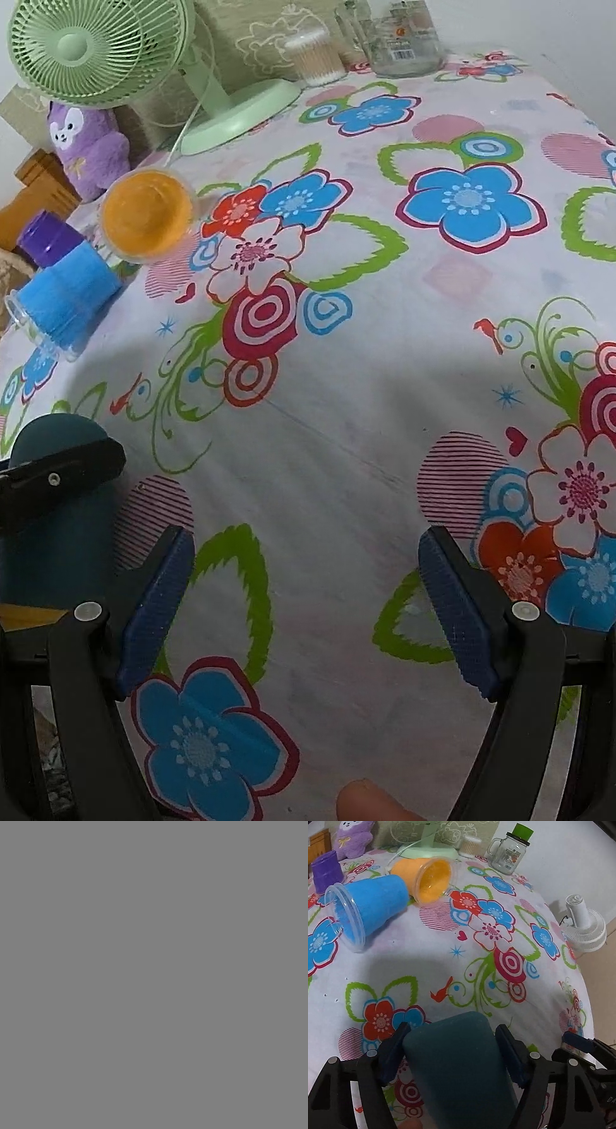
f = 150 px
- How much distance lies between the orange cup at <427, 877> and the blue cup at <364, 906>, point to point? Use a full sentence.
- The 3D distance between the orange cup at <427, 877> and the blue cup at <364, 906> comes to 0.122 meters.
- Ranking the blue cup at <364, 906> and the flowered tablecloth at <408, 963> by distance from the camera, which comes out farther? Use a full sentence.
- Between the blue cup at <364, 906> and the flowered tablecloth at <408, 963>, the object deeper in the scene is the flowered tablecloth.
- Depth estimate for the dark teal cup at <457, 1058>, please. Use a full sentence.
- Seen from the camera, the dark teal cup at <457, 1058> lies at a depth of 0.079 meters.
- Straight-line distance, the flowered tablecloth at <408, 963> to the dark teal cup at <457, 1058>? Use a full sentence.
- Between the flowered tablecloth at <408, 963> and the dark teal cup at <457, 1058>, the distance is 0.104 meters.
- In this picture, how far from the camera is the point at <549, 920>? Use a full sentence.
- From the lens, the point at <549, 920> is about 0.305 meters away.
- I want to know how far the orange cup at <427, 877> is from the camera. Use a full sentence.
- The camera is separated from the orange cup at <427, 877> by 0.176 meters.
- In terms of distance to the camera, which is greater: the point at <505, 1021> or the point at <358, 1055>? Use a full sentence.
- Ranking the point at <505, 1021> and the point at <358, 1055> by depth, the farther comes out as the point at <505, 1021>.
- What's the additional depth of the point at <438, 936> compared with the point at <440, 989>? Use a full sentence.
- How much farther the point at <438, 936> is than the point at <440, 989> from the camera: 0.027 meters.
